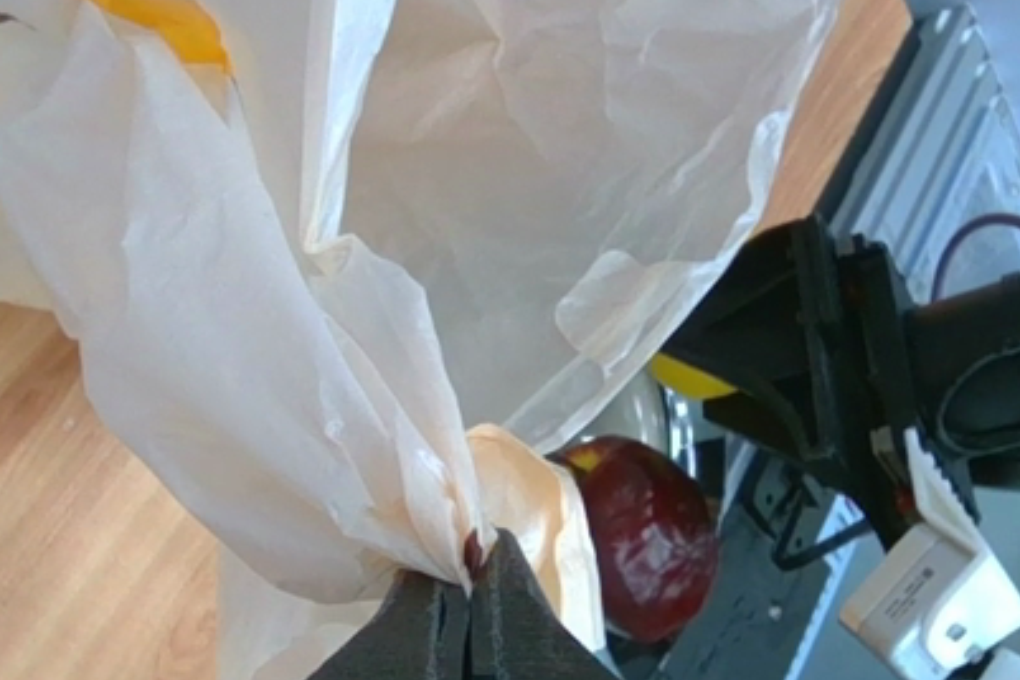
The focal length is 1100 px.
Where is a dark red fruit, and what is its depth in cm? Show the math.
Location: (650, 521)
Edge pixels: (620, 437), (678, 629)
Span in pixels = √((678 − 620)² + (629 − 437)²) = 201 px
Actual span ≈ 8.0 cm
Distance from the camera = focal length × actual span / span in pixels = 1100 × 8.0 / 201 = 43.8 cm
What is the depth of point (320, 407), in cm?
13.2
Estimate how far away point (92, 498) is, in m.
0.351
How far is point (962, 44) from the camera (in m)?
0.745
